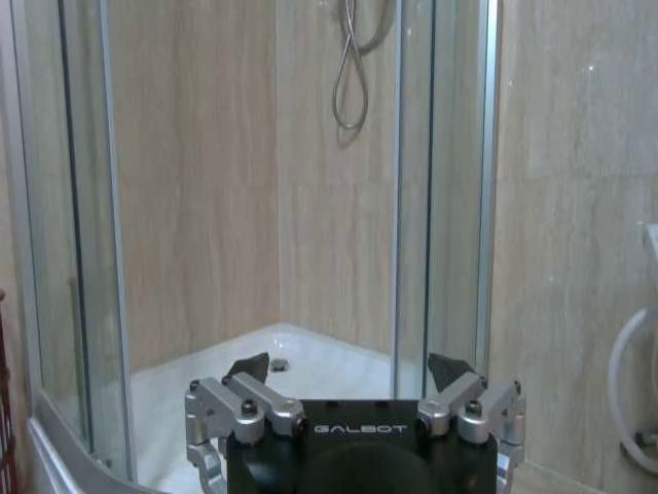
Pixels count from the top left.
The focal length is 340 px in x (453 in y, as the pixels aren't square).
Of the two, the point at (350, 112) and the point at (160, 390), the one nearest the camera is the point at (160, 390).
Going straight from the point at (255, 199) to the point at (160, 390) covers 0.61 m.
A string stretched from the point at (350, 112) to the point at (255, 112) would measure 0.37 m.
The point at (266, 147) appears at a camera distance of 1.34 m.
